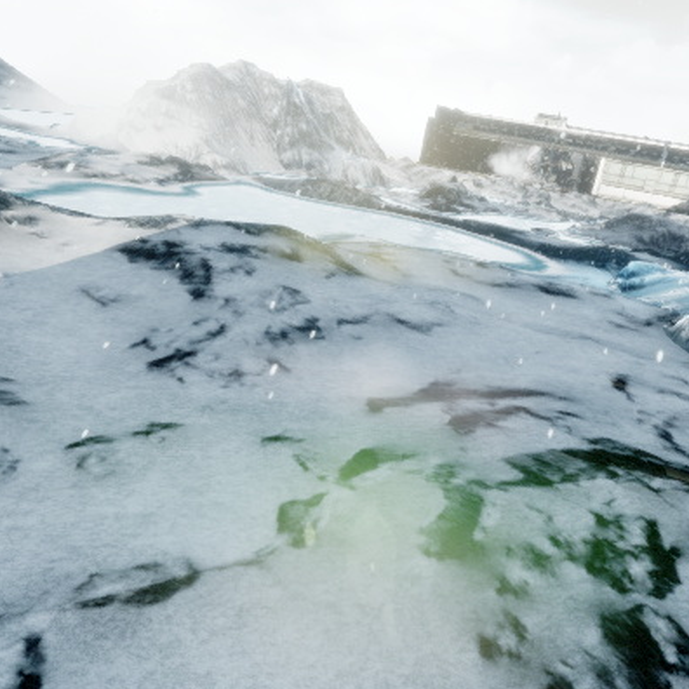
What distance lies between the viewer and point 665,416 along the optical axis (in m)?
7.31

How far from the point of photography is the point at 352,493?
16.1 feet

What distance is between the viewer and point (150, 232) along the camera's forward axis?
11736 millimetres

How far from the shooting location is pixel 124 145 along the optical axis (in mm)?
28992

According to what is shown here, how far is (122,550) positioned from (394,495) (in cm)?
214

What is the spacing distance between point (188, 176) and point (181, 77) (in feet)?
32.0

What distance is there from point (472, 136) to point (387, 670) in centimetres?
4469

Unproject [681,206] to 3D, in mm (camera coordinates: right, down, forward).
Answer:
(24296, -10017, 37920)

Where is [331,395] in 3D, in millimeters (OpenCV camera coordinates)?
(-136, 611, 6955)

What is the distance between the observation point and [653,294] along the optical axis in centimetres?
1455

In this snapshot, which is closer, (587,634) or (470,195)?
(587,634)

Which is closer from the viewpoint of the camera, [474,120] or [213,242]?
[213,242]

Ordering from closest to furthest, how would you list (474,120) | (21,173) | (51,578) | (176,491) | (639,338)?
(51,578)
(176,491)
(639,338)
(21,173)
(474,120)

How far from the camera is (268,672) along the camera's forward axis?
345 centimetres

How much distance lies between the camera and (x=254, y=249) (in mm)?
11743

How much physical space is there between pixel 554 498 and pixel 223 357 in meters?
4.39

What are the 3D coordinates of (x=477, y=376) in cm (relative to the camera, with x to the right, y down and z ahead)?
(198, 45, 808)

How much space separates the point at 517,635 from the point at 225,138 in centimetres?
3106

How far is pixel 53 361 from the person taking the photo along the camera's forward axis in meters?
7.02

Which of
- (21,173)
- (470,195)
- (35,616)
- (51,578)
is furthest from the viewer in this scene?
(470,195)

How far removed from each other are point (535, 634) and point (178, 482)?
9.82 ft

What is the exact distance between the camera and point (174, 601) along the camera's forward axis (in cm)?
379

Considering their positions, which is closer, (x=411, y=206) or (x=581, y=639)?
(x=581, y=639)
